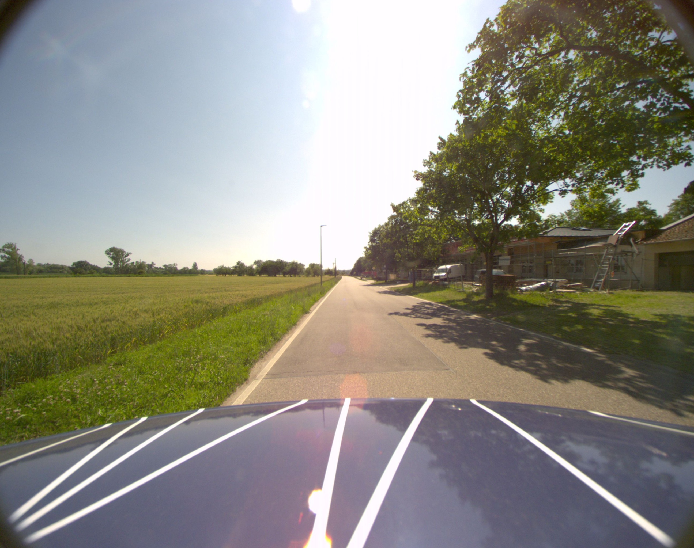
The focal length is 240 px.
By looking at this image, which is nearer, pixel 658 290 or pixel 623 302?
pixel 623 302

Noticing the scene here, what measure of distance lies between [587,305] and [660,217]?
2136 inches

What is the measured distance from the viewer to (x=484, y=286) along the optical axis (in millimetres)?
14318

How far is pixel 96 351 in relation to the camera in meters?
4.49

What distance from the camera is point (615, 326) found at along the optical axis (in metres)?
7.22

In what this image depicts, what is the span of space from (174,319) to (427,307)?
32.8ft

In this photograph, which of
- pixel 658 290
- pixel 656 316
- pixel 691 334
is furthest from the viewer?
pixel 658 290

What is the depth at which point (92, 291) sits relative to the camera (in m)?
19.9

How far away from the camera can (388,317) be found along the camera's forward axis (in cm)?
913

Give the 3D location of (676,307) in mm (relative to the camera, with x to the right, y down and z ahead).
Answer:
(12767, 1192, 9468)

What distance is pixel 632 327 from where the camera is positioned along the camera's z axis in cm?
700

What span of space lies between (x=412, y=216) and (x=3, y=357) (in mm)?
14140

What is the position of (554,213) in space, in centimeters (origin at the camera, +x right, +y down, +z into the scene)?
(1128, -347, 1332)

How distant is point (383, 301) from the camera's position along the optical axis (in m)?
14.3

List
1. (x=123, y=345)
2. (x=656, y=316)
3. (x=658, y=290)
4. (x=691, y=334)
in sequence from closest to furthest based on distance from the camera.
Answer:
1. (x=123, y=345)
2. (x=691, y=334)
3. (x=656, y=316)
4. (x=658, y=290)

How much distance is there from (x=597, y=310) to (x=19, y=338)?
1648 centimetres

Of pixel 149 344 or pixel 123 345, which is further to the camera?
pixel 149 344

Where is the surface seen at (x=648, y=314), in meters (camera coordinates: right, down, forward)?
(10.35, 1.31, 8.40)

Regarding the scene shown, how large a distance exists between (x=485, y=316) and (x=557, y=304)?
4206 millimetres

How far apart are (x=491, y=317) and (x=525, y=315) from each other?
1.14 metres

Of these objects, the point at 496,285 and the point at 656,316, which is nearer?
the point at 656,316

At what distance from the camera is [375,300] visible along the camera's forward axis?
14.6m

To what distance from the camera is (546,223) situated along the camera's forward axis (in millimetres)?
13434
